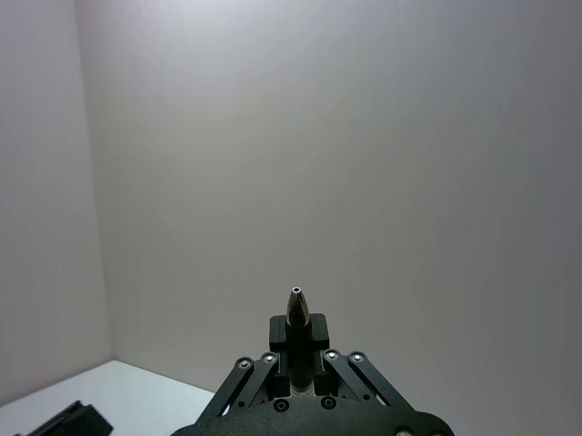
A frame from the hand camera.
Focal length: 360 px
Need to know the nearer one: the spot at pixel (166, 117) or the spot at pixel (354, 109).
spot at pixel (354, 109)
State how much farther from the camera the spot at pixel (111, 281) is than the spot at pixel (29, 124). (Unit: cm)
16.9
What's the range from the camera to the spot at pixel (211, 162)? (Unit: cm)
61.7
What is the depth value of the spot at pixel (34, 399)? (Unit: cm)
68.6
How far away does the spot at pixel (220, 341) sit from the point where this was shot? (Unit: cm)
67.3
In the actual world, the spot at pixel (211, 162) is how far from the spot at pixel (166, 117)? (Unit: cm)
12.8
